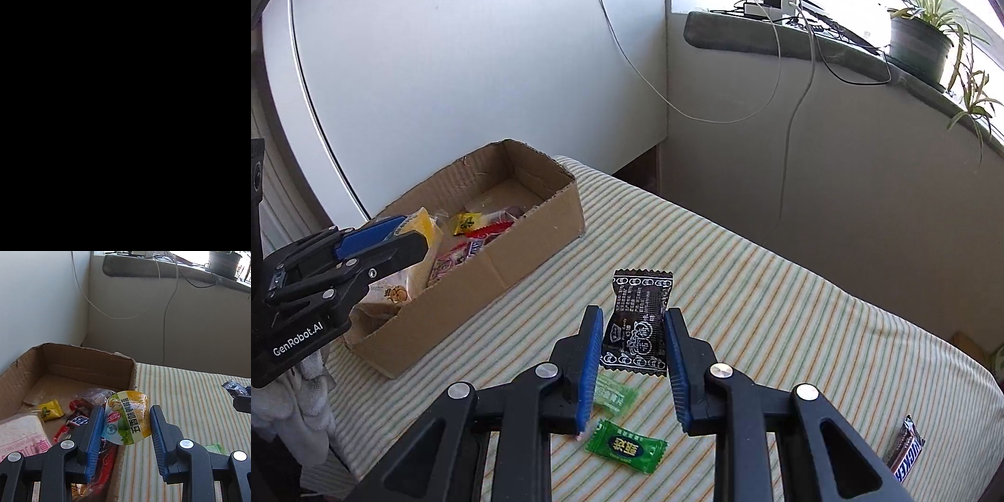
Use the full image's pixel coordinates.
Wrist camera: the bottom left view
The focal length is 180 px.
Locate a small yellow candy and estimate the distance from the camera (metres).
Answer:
[50,410], 0.228 metres

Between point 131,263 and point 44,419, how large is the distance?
543 millimetres

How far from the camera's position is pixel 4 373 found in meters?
0.20

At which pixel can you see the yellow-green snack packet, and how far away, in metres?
[128, 418], 0.105 metres

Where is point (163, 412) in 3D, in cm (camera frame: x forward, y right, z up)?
(26.7, 5.8, -5.5)

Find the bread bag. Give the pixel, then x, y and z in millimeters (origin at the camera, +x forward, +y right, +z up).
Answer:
[9, 448], at (129, -105, -67)

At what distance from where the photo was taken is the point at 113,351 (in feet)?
2.39

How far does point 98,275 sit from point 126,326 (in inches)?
8.61

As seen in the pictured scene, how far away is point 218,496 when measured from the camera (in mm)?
153

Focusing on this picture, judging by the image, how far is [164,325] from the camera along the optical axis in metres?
0.64

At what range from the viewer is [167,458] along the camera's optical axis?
0.07 metres

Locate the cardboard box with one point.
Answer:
(83, 357)

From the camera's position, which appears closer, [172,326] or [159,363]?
[172,326]

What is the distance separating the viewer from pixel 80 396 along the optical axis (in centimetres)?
21.3

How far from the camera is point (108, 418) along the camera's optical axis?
0.356ft

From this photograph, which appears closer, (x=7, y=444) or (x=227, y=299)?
(x=7, y=444)

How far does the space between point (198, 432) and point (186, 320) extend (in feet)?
1.59

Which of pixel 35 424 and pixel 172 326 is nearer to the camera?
pixel 35 424

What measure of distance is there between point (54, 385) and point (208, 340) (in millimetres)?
602

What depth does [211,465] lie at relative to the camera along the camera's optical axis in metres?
0.06

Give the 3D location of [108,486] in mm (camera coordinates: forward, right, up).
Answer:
(158, -17, -112)
